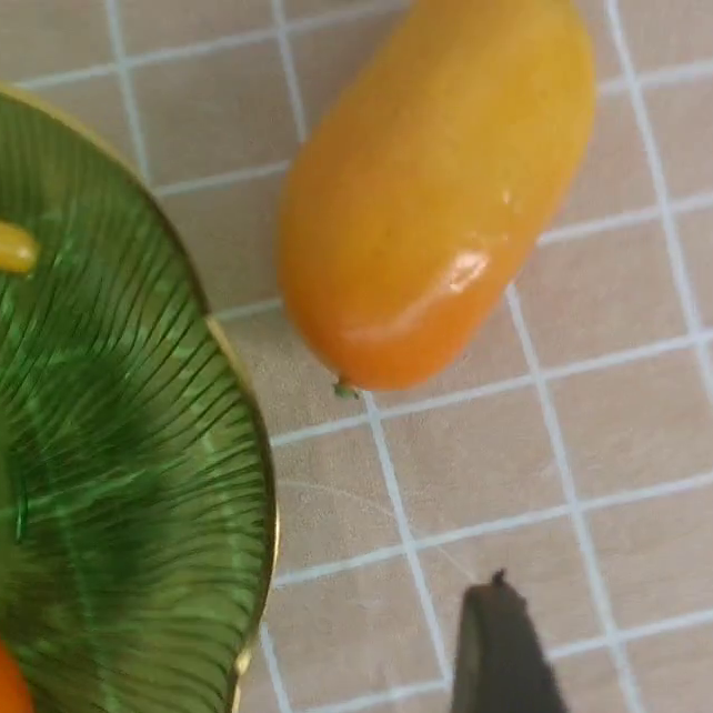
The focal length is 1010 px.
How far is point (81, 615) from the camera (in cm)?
29.5
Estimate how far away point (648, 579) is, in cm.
30.6
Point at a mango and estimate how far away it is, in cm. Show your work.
Position in the image: (431, 190)
Endpoints: (330, 110), (533, 249)
Span in the image = √((533 − 330)² + (249 − 110)²) = 246 px
Actual span ≈ 6.8 cm
Depth = focal length × actual span ÷ span in the image = 1010 × 6.8 ÷ 246 = 27.9 cm
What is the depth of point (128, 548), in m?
0.292
